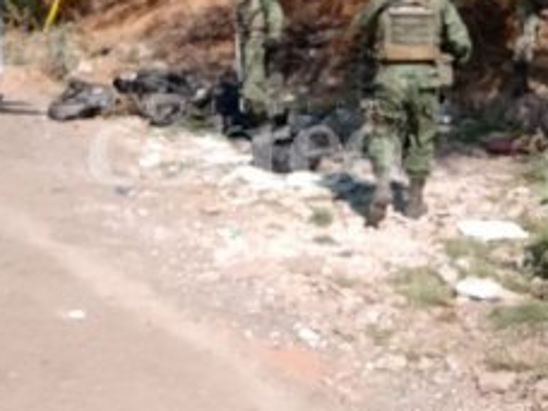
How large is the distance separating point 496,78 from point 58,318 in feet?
20.1

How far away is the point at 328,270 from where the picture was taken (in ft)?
19.2

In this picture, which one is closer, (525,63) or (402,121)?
(402,121)

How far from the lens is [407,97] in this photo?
653cm

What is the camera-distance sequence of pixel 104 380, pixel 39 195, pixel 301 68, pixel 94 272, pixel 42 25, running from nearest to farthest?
1. pixel 104 380
2. pixel 94 272
3. pixel 39 195
4. pixel 301 68
5. pixel 42 25

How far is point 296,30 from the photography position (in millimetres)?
13255

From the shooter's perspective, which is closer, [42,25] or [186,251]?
[186,251]

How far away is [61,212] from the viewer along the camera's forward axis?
7119 millimetres

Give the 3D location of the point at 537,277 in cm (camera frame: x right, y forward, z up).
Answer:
(131, 564, -36)

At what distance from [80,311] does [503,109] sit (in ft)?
17.1

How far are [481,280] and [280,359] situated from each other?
1.34 metres

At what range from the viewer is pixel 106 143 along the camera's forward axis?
9.38 m

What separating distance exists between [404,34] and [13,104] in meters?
6.06

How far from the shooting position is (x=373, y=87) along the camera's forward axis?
668 cm

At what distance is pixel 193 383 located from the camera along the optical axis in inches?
174

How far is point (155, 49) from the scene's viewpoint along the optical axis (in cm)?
1465

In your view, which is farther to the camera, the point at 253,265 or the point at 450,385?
the point at 253,265

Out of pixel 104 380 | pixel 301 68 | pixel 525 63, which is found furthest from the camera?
pixel 301 68

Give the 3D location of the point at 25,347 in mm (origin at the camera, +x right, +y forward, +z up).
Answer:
(-1042, 4685, -592)

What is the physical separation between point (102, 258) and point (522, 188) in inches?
113

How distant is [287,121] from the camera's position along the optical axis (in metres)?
9.40

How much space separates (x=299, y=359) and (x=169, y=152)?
441 cm

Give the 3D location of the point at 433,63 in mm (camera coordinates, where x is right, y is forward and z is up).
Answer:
(935, 6516, 831)
